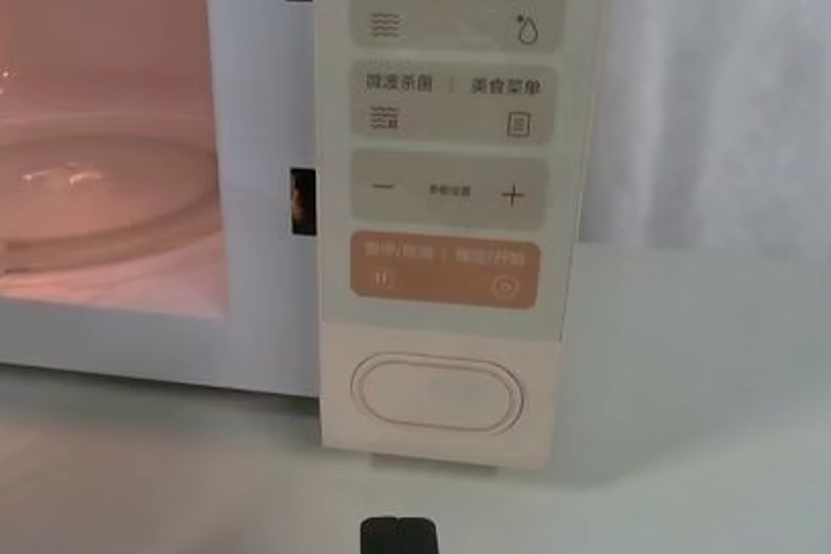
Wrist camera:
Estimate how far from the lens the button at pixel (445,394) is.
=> The button at pixel (445,394) appears at a camera distance of 0.27 meters.
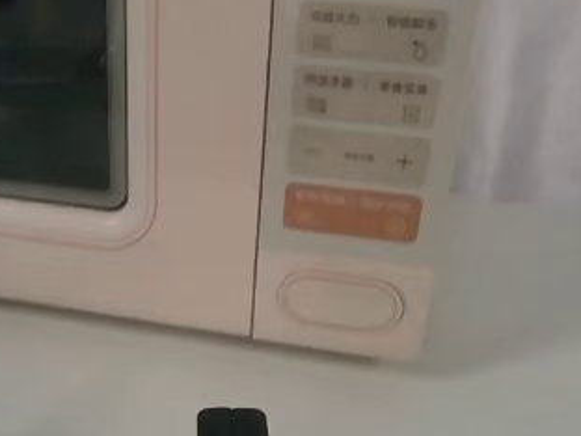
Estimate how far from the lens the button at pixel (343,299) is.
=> The button at pixel (343,299) appears at a camera distance of 0.34 meters.
